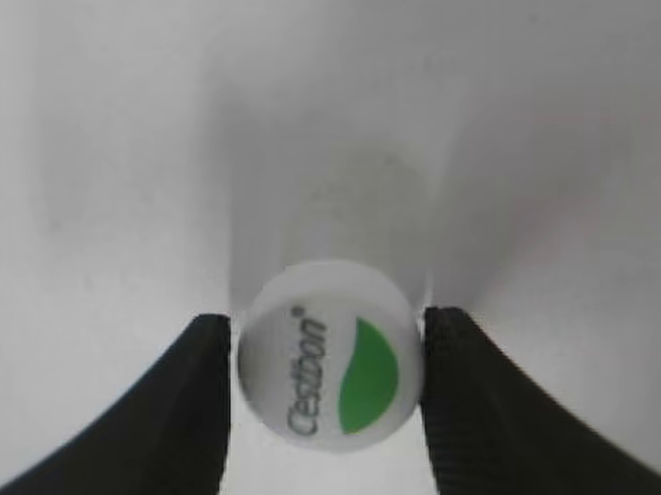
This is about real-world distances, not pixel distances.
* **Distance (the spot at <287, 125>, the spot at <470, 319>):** 4 centimeters
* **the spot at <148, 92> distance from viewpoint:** 12 centimeters
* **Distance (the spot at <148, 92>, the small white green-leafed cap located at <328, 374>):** 6 centimeters
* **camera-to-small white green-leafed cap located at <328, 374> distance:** 11 centimeters
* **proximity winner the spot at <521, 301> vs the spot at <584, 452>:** the spot at <584, 452>
